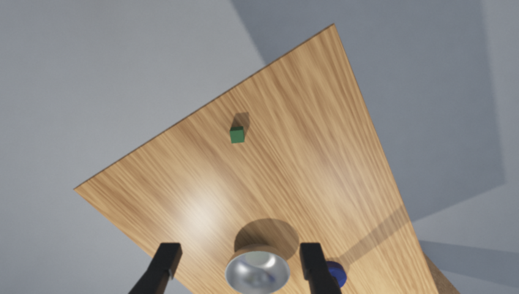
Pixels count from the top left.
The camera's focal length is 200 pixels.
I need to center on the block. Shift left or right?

Left.

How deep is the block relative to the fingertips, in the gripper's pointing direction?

24.5 cm.

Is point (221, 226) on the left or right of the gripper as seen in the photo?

Left.

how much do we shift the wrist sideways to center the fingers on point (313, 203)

Right by 12.2 cm.

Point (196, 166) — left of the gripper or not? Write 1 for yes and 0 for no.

1

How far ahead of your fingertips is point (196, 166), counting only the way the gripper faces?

26.3 cm.

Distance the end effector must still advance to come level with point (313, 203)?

26.6 cm.

